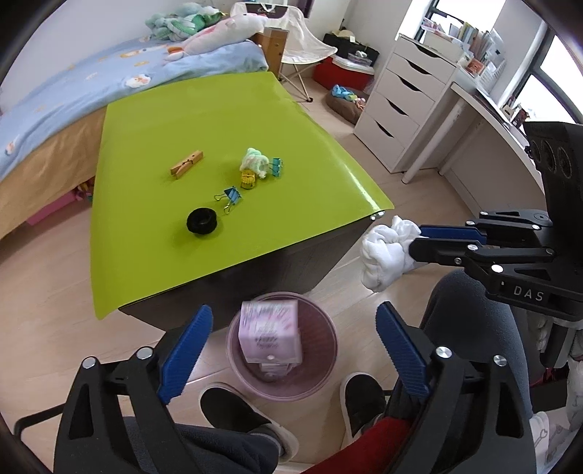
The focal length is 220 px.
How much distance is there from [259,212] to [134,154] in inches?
10.19

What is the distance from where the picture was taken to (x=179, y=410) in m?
0.417

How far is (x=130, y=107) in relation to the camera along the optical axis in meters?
0.357

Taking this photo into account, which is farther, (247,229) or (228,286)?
(228,286)

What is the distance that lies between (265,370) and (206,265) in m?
0.370

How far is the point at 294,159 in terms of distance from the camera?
351 mm

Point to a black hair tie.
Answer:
(201, 221)

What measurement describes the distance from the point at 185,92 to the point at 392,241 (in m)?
0.574

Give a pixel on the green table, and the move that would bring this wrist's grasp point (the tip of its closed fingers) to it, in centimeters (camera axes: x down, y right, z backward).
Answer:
(153, 109), offset (-34.4, -31.7, -23.0)

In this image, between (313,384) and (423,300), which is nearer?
(313,384)

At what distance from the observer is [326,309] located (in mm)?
645

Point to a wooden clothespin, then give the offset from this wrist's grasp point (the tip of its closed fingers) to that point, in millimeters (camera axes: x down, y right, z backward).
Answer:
(187, 164), offset (-155, -156, -155)

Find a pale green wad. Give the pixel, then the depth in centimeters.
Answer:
[255, 160], 29.1 centimeters

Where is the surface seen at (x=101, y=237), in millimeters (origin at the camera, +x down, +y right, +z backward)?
(-12, -258, -218)

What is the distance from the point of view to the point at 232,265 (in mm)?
243

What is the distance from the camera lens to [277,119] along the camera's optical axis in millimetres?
408

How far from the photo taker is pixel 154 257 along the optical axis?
0.224m

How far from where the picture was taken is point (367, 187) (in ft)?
1.194

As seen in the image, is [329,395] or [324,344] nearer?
[324,344]

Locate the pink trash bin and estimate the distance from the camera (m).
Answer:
[321,379], 0.363 m

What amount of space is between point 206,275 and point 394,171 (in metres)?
1.121

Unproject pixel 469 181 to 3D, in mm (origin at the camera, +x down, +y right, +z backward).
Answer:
(-427, 1140, -1079)

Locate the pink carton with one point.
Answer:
(270, 335)
